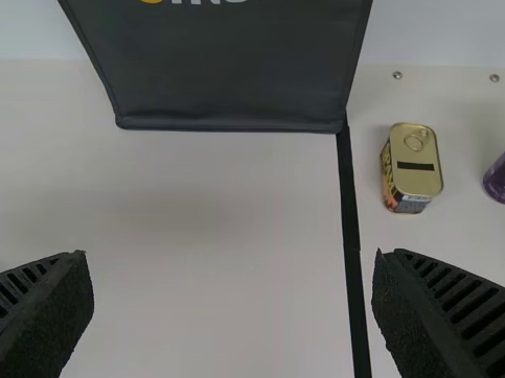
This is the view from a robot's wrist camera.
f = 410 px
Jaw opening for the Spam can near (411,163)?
6 cm, roughly.
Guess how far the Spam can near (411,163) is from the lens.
I'd estimate 47 cm.
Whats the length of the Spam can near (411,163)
11 cm end to end.
